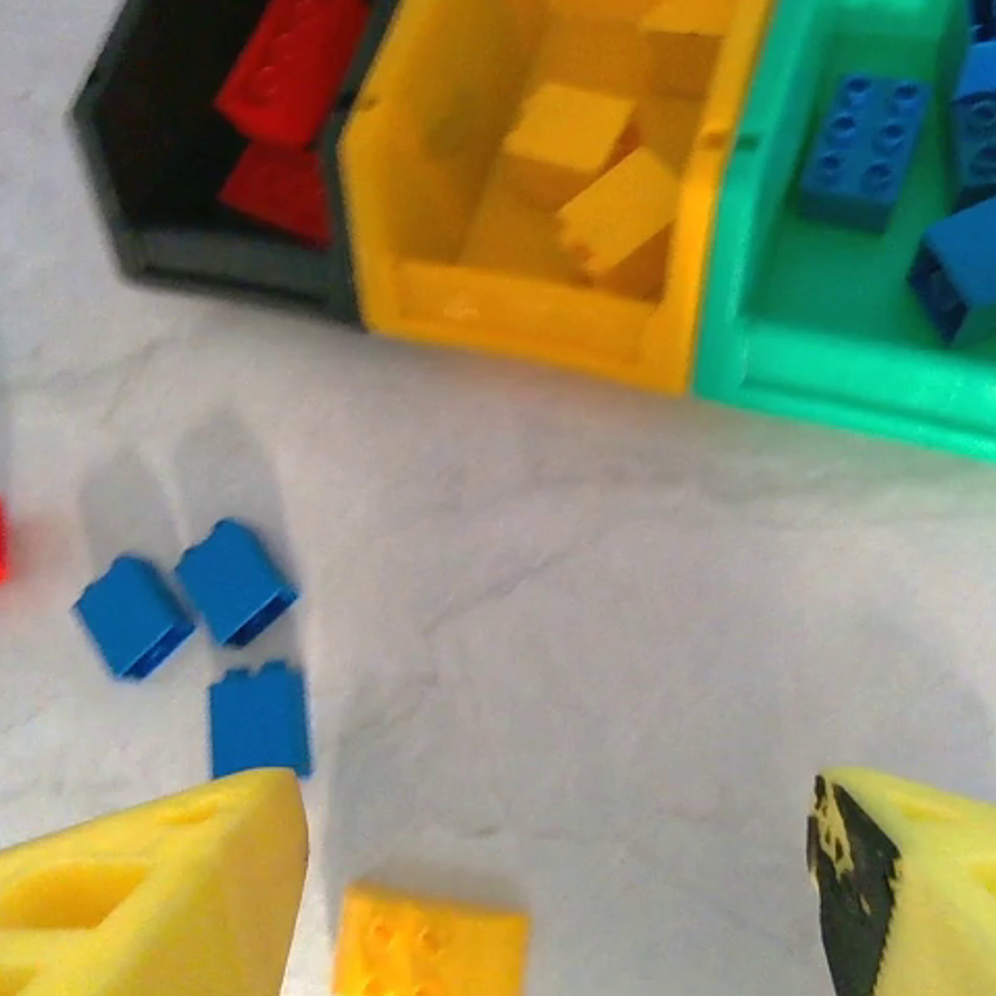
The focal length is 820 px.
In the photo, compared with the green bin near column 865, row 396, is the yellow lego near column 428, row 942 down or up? Down.
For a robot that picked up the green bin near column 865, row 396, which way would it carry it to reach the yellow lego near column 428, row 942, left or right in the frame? Left.
